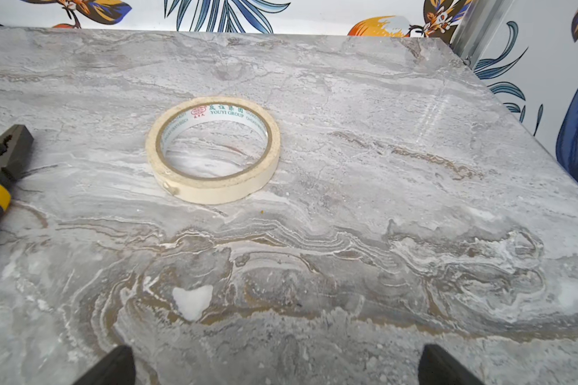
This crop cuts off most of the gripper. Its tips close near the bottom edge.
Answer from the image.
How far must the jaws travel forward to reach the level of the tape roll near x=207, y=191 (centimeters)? 11
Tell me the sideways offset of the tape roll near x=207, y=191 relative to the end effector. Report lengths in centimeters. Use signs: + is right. -5
